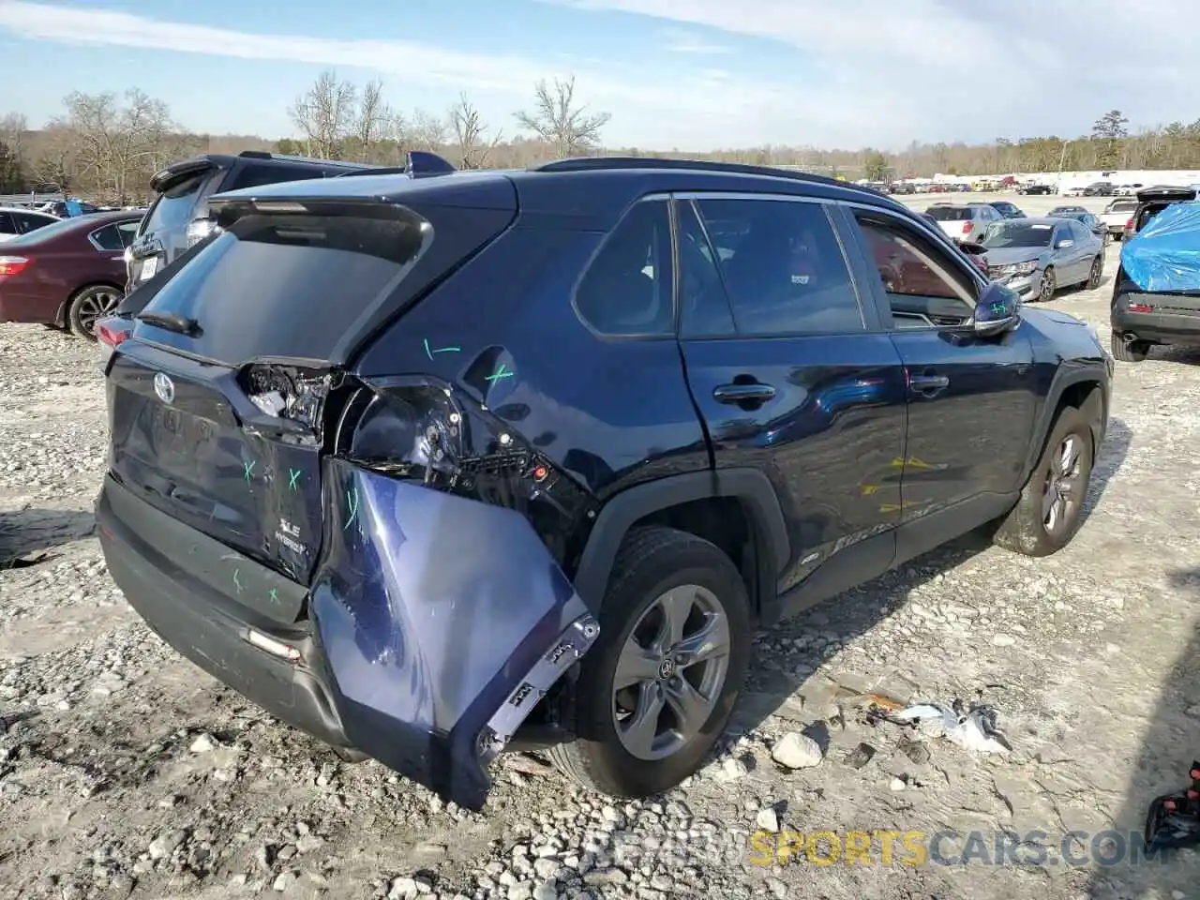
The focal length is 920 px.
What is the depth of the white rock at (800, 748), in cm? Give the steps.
Edges: (771, 751), (822, 751)
True size ≈ 17.1 cm
Size in the image = 822 - 771 = 51 px
Depth = focal length × true size / size in the image = 920 × 17.1 / 51 = 308.5 cm
